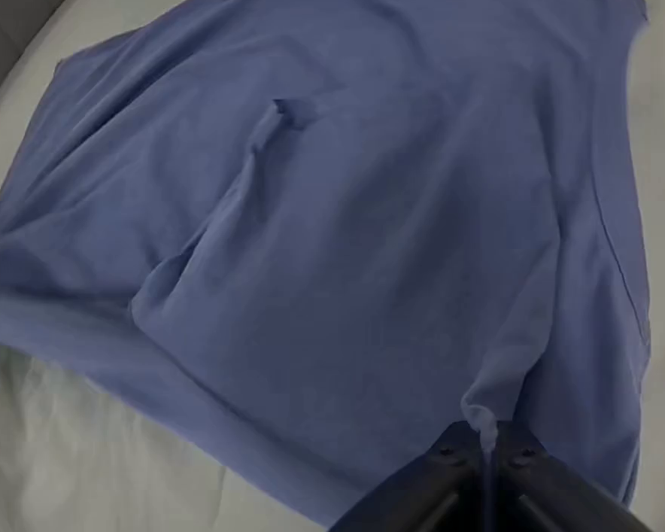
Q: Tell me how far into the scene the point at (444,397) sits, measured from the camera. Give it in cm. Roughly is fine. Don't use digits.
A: sixteen centimetres
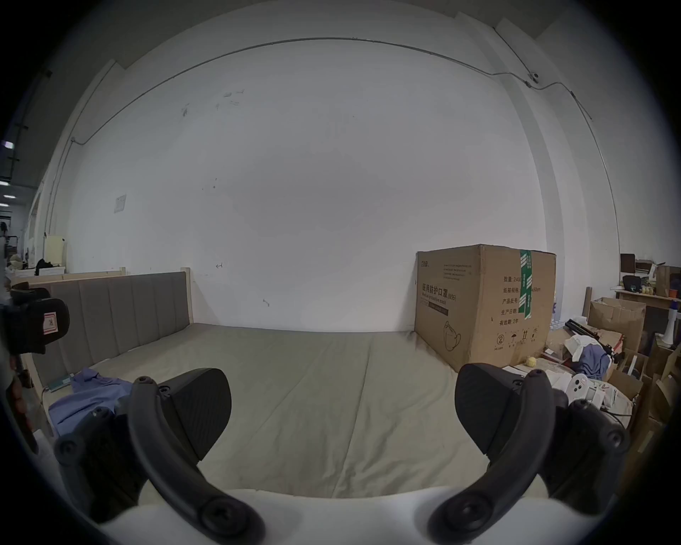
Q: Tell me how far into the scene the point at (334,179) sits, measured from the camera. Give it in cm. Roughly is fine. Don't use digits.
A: one hundred seventeen centimetres
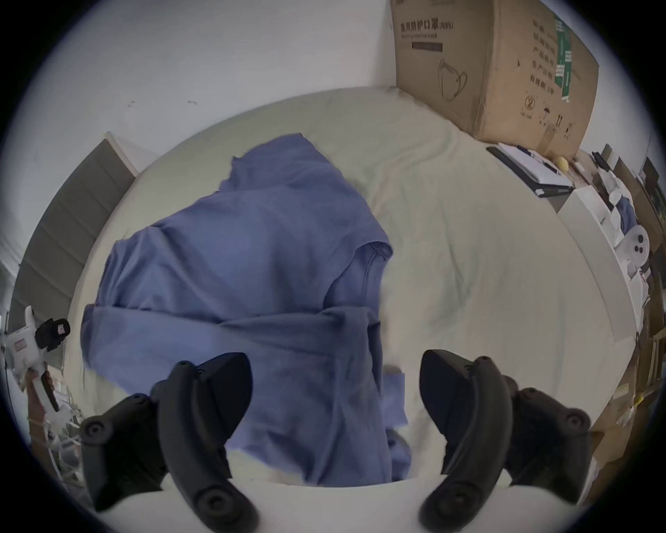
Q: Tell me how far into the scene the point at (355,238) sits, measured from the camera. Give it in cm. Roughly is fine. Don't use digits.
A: nineteen centimetres
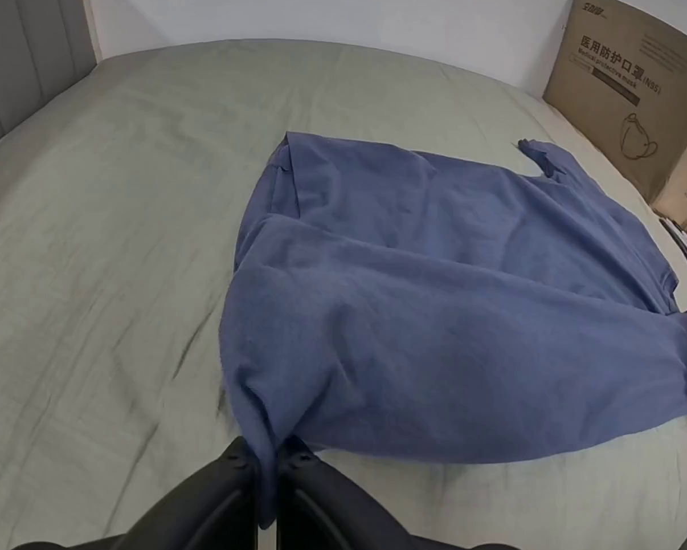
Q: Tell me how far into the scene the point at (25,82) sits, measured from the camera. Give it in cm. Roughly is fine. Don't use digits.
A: thirty-six centimetres
